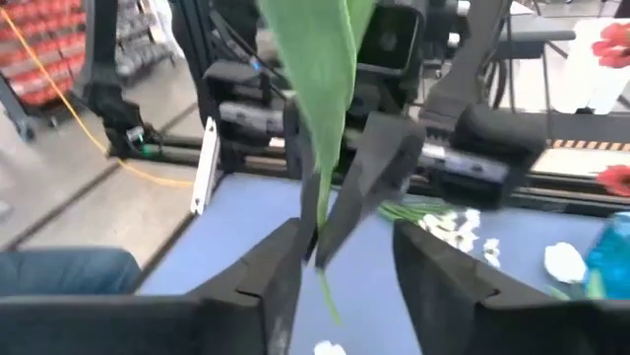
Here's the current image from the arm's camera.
[request] To bring the white tulip at 565,266 within the gripper's grasp, should the gripper travel toward the camera image's left side?
[reply] no
[request] If the hand sits mid-frame, which side of it, left or right, has less room to spare because of the white tulip at 565,266?
[reply] right
